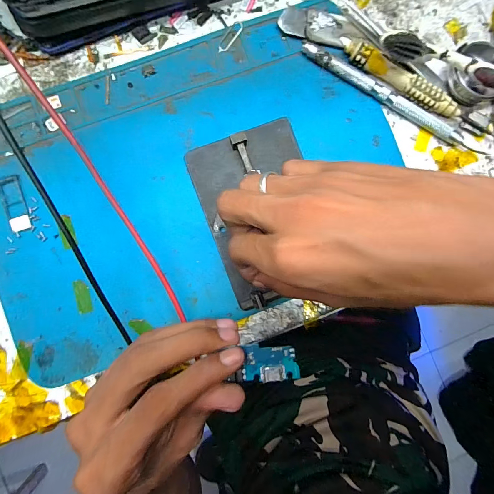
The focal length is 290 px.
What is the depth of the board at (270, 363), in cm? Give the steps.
Edges: (240, 371), (300, 374)
True size across the line of sight ≈ 3.0 cm
Apparent size = sqrt((300 - 240)^2 + (374 - 371)^2) = 60 px
Depth = focal length * true size / apparent size = 290 * 3.0 / 60 = 14.5 cm
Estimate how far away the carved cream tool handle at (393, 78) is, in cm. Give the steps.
Edges: (339, 38), (461, 115)
True size across the line of sight ≈ 10.3 cm
Apparent size = sqrt((461 - 339)^2 + (115 - 38)^2) = 144 px
Depth = focal length * true size / apparent size = 290 * 10.3 / 144 = 20.7 cm
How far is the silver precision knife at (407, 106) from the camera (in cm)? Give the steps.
Edges: (303, 44), (488, 156)
True size across the line of sight ≈ 15.6 cm
Apparent size = sqrt((488 - 303)^2 + (156 - 44)^2) = 216 px
Depth = focal length * true size / apparent size = 290 * 15.6 / 216 = 20.9 cm
